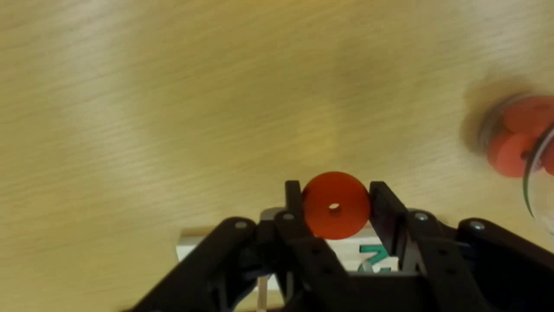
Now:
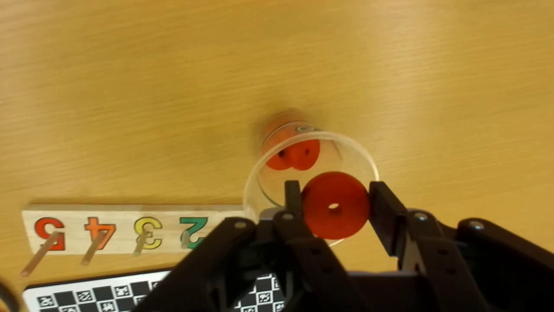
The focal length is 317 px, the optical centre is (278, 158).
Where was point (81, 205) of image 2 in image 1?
hidden
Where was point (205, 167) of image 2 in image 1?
[394, 180]
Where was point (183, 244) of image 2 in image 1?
hidden
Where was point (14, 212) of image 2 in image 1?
[166, 247]
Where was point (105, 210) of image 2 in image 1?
hidden
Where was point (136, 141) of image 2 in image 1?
[308, 153]
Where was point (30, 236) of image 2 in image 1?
hidden
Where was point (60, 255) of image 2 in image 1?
hidden
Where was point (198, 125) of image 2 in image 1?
[391, 124]
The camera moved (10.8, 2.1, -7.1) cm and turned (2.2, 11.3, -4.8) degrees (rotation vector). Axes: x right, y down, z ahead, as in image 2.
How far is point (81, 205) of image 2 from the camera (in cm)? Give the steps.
In image 1: hidden, so can't triangulate
Depth by eye ≈ 31.0 cm
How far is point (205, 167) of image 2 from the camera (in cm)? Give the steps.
In image 1: (394, 180)
Lens distortion: small
Corrected for the turn = (394, 180) rotated by (-2.2, -11.3, 4.8) degrees = (325, 198)
Shift in x = 325 − 205 = 120 px
Pixels from centre = 325 − 278 = 47 px
Depth = (focal length × move right − pixels from centre × move ahead) ÷ shift = (317 × 10.8 − 47 × (-7.1)) ÷ 120 = (3423.6 − (-333.7)) ÷ 120 = 3757.3 ÷ 120 = 31.3 cm
